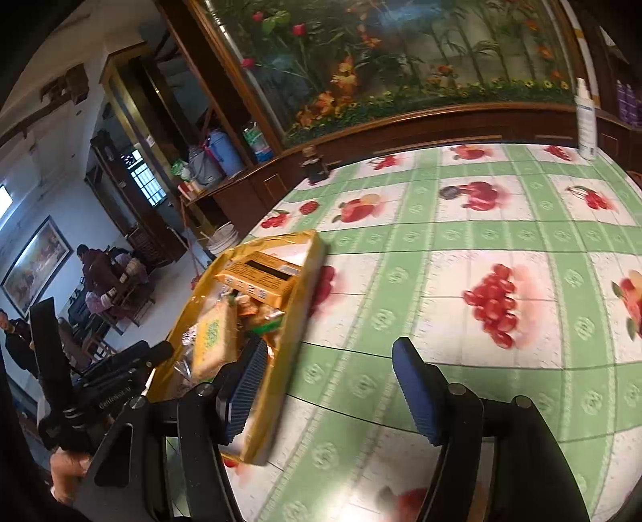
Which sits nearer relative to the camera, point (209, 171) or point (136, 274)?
point (209, 171)

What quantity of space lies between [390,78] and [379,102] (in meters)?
0.152

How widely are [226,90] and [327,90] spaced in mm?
730

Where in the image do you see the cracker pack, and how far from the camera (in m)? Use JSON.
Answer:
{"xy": [213, 341], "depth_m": 0.204}

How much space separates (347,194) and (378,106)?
0.908m

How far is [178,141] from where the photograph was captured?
5.395ft

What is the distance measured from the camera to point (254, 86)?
1102 millimetres

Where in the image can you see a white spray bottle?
(586, 117)

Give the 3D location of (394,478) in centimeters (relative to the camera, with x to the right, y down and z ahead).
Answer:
(4.6, 14.0, 12.5)

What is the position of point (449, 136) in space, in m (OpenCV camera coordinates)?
(0.569, -0.655, 0.922)

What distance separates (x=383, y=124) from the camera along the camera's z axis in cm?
100.1

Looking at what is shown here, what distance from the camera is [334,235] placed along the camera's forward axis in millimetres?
377

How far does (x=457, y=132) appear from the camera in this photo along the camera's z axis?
887mm

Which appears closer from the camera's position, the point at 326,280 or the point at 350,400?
the point at 350,400

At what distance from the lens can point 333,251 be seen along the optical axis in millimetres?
348

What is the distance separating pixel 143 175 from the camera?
11.322 ft

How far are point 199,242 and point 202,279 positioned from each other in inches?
87.75

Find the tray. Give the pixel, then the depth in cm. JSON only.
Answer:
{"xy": [309, 281], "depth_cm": 28.7}

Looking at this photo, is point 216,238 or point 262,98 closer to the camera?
point 262,98

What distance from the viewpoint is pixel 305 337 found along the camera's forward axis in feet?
0.840
